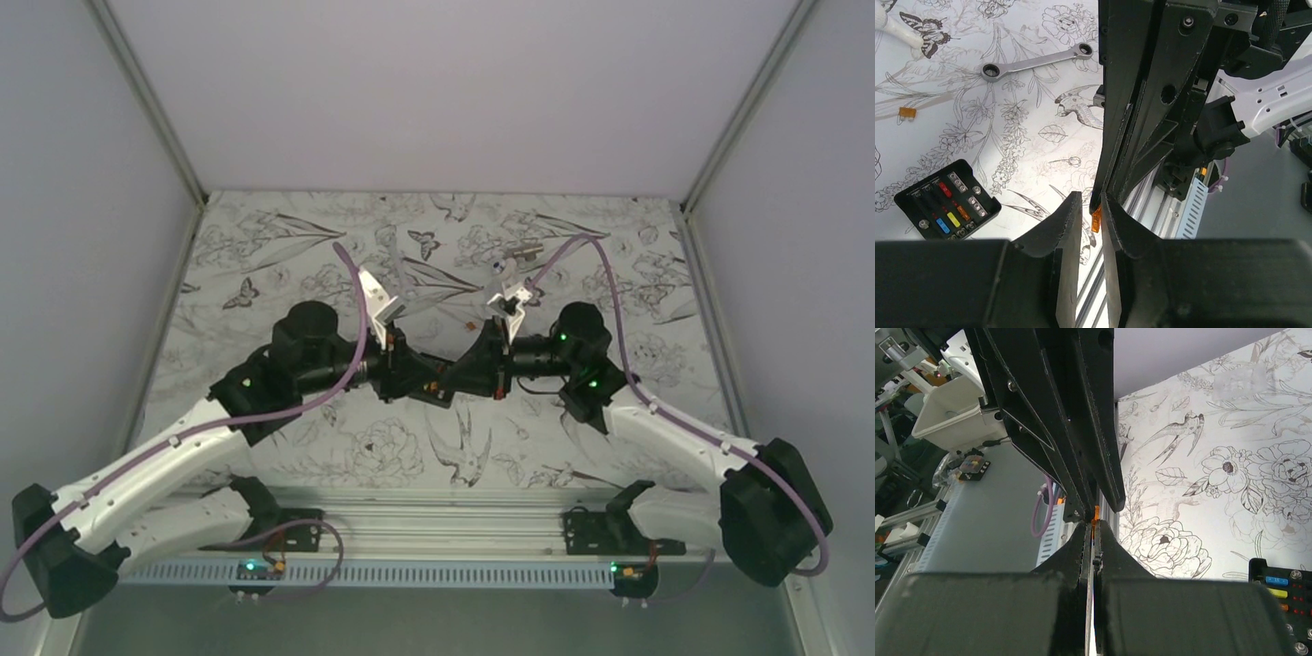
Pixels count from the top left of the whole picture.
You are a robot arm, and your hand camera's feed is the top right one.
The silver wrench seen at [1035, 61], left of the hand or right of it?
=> Left.
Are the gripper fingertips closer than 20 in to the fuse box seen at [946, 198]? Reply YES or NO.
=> YES.
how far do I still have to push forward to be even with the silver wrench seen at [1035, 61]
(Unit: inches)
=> 14.6 in.
